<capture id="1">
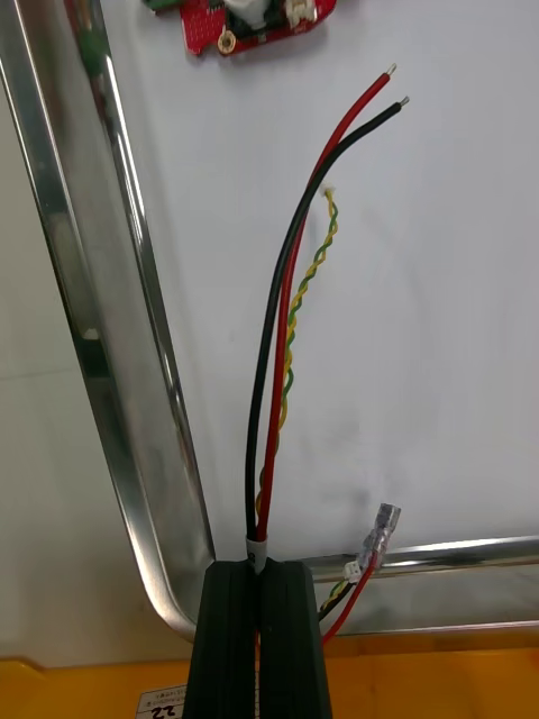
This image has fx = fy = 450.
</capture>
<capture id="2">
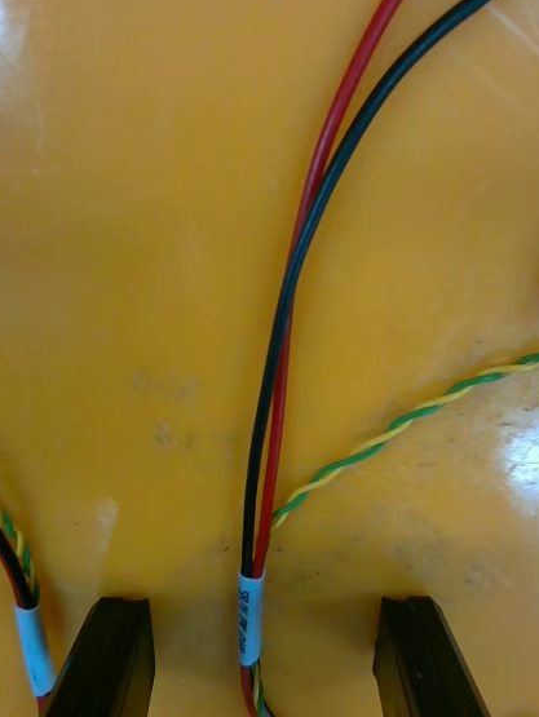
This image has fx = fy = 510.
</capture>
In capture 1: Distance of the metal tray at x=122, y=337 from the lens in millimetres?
It's 157 millimeters away.
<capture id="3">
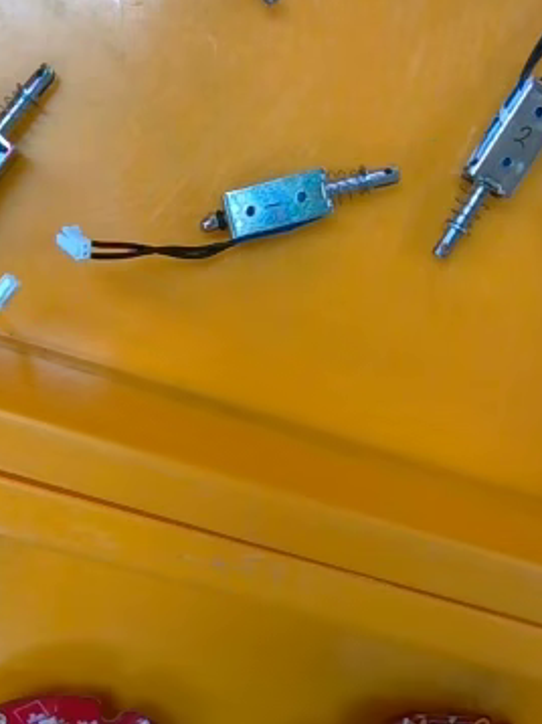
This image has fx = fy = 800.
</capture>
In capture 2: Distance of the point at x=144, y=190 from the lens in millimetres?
67 millimeters or so.
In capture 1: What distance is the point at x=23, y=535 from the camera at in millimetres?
Maybe 214 millimeters.
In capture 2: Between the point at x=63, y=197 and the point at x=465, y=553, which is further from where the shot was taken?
The point at x=465, y=553 is further away.
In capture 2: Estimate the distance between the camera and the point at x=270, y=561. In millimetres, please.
Close to 94 millimeters.
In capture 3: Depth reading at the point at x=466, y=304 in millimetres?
It's about 257 millimeters away.
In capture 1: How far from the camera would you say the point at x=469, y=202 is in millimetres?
The camera is 154 millimeters from the point at x=469, y=202.
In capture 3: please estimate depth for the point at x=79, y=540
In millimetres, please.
189 millimeters or so.
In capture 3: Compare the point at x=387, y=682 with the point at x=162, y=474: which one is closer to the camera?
It's the point at x=162, y=474.
